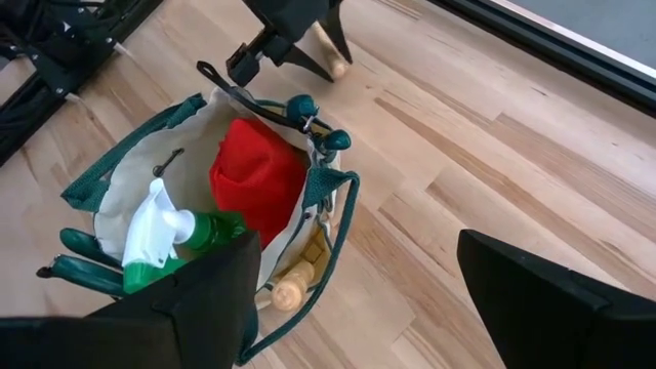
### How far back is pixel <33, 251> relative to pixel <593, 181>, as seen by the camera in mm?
158 millimeters

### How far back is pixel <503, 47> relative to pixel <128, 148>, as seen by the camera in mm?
79 millimeters

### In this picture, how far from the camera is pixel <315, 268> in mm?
259 millimeters

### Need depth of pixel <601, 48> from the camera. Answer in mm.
316 millimeters

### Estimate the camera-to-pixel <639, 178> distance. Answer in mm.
287 millimeters

